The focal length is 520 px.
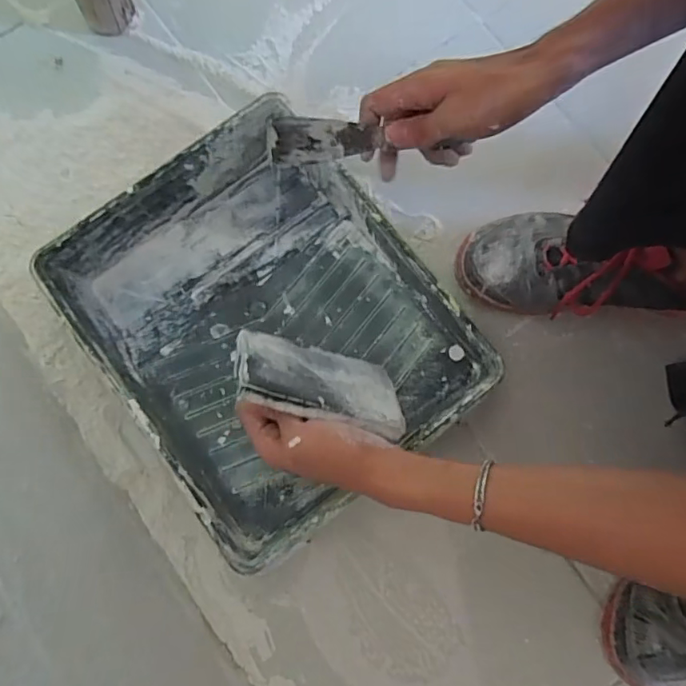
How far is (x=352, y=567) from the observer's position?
0.48 m

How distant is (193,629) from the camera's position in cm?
43.8

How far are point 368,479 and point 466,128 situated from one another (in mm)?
255

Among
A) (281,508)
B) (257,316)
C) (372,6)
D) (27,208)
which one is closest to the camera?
(281,508)

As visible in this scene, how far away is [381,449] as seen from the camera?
0.35 meters

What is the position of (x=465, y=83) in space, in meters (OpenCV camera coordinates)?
(0.085, -0.180, 0.361)

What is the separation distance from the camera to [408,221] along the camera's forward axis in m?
0.55

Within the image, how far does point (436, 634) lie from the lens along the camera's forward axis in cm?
46.7

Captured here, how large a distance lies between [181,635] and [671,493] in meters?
0.37

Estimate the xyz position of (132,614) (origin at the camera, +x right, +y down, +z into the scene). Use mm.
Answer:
(-151, 194, 373)

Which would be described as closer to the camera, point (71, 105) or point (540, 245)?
point (540, 245)

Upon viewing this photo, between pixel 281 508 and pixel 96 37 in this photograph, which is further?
pixel 96 37

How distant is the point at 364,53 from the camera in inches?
23.36

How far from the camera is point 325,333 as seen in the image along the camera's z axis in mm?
483

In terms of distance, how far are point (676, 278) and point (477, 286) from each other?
0.16 meters

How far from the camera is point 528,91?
0.35m

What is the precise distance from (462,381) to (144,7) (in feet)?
1.81

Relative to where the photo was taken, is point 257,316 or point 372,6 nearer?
point 257,316

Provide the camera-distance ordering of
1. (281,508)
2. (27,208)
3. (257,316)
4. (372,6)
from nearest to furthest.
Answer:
(281,508) < (257,316) < (27,208) < (372,6)

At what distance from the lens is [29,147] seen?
559 mm

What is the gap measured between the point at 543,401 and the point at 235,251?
1.108 feet

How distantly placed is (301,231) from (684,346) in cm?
40.9

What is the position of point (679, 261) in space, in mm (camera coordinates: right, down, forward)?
(278, -68, 430)
